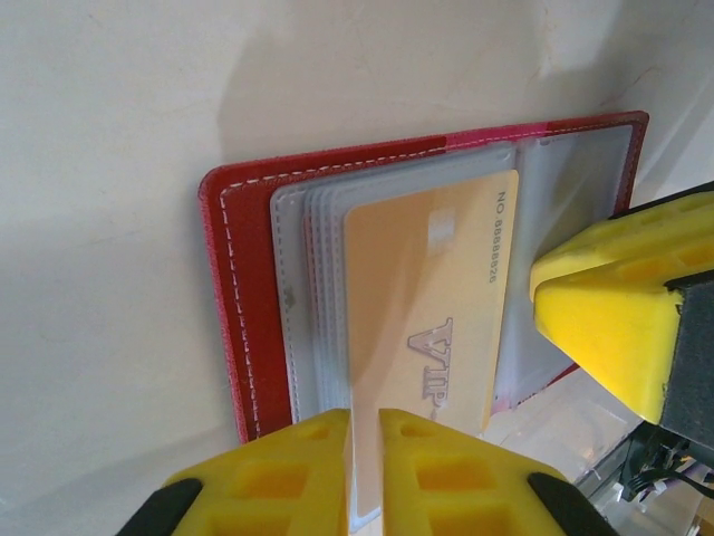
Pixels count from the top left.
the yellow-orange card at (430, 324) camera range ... 10.7 cm
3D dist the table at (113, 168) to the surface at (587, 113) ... 13.8 cm
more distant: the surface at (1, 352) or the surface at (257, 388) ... the surface at (257, 388)
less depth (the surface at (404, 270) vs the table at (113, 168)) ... the table at (113, 168)
